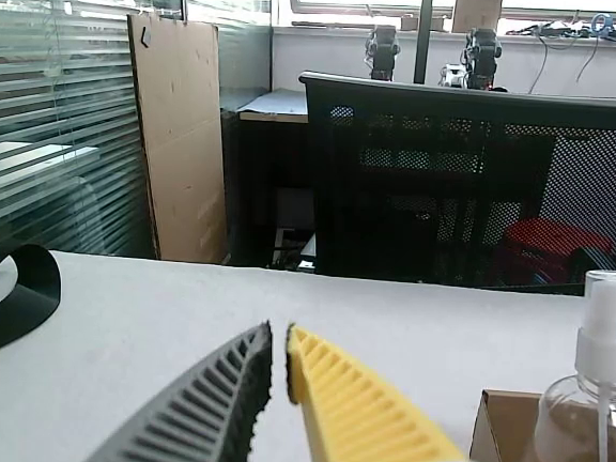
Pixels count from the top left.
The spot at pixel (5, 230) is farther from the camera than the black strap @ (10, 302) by 0.225 metres.
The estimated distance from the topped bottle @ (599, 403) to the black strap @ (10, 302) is 0.433 metres.
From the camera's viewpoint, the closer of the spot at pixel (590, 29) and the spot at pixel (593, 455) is the spot at pixel (593, 455).
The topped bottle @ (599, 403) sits 0.181 metres from the camera.
